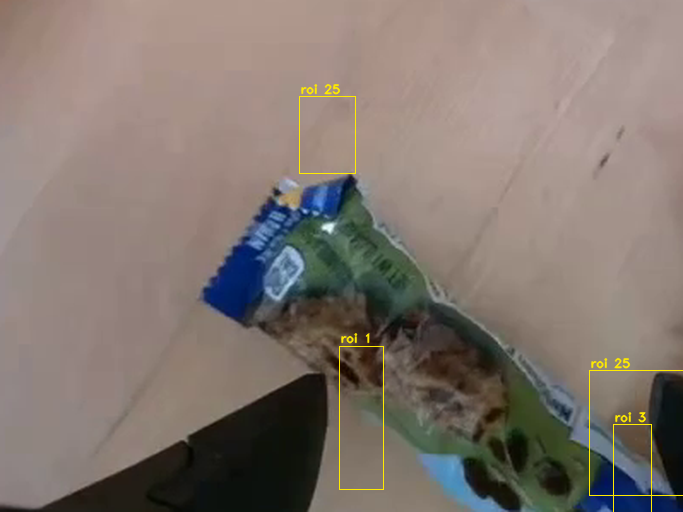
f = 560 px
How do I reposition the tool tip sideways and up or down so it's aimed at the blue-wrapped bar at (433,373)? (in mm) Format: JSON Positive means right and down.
{"right_mm": -8, "down_mm": -8}

